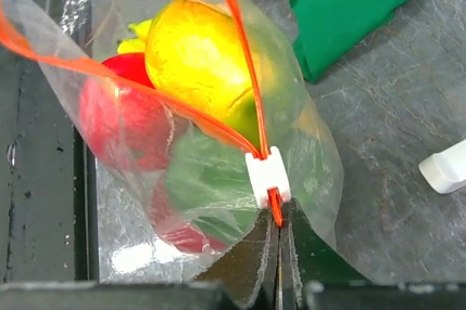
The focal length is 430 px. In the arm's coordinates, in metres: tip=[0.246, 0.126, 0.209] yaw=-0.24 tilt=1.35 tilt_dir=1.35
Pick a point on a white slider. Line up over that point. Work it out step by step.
White slider: at (268, 178)
Spot straight below the gripper: (311, 301)
Gap right in the picture ≈ -0.004 m
Gap up in the picture ≈ 0.011 m
Picture right, in the arm's axes = (cos(yaw), sin(yaw)) = (cos(-0.24), sin(-0.24)) = (0.971, -0.238)
Picture up, in the arm's axes = (-sin(yaw), cos(yaw)) = (0.238, 0.971)
Move = gap right × picture right + gap up × picture up = -0.004 × (0.971, -0.238) + 0.011 × (0.238, 0.971) = (-0.001, 0.012) m
New position = tip + move = (0.246, 0.126) + (-0.001, 0.012) = (0.245, 0.138) m
Distance to move = √((-0.001)² + 0.012²) = 0.012 m
Lined up to begin with (within 0.02 m)? 0.012 < 0.02, so yes
